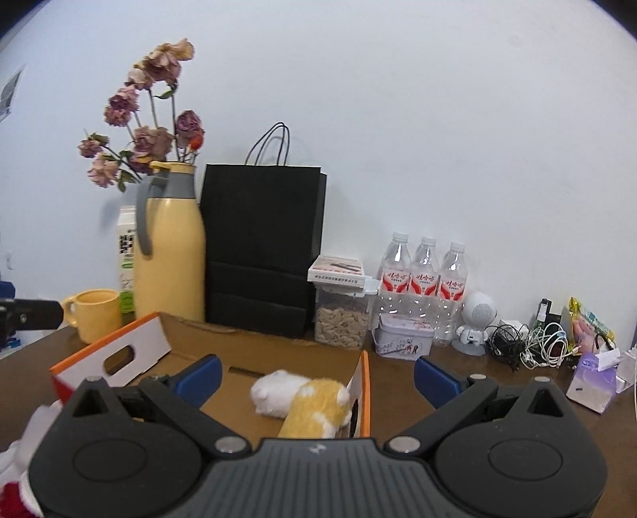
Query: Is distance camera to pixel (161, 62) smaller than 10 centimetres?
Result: nope
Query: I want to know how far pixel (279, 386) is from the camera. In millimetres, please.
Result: 316 millimetres
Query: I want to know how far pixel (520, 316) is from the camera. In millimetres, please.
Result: 600 millimetres
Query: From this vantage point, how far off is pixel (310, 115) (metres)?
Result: 0.575 metres
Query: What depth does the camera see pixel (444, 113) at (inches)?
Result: 20.8 inches
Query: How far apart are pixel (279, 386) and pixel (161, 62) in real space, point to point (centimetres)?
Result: 49.3 centimetres
